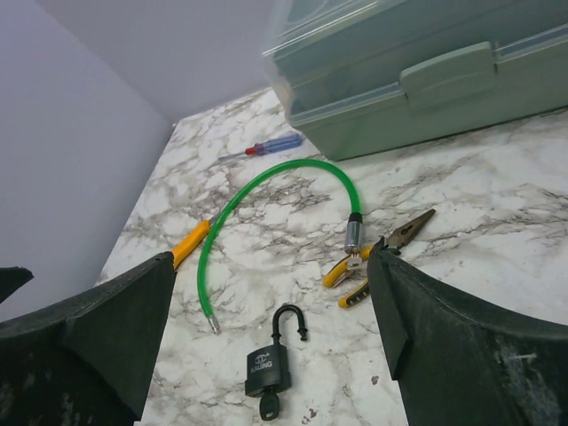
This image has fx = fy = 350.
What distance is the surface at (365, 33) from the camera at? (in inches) 14.8
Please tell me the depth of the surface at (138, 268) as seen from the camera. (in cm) 12.3
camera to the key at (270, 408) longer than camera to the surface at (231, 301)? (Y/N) N.
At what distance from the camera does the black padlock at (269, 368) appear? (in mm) 402
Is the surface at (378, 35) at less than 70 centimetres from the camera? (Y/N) Y.
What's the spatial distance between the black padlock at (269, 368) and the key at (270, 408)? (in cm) 4.1
